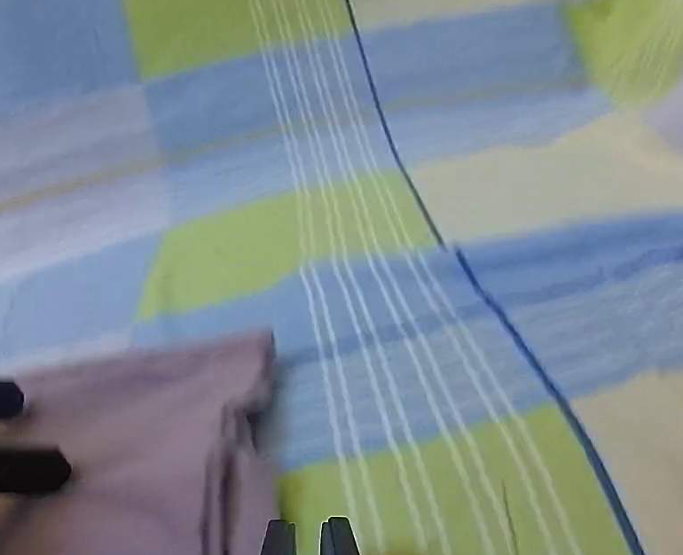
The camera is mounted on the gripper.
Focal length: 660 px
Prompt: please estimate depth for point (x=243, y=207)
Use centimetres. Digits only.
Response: 48.1

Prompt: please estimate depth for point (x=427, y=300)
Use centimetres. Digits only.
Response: 29.8

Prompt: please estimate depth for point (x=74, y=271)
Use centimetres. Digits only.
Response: 46.0

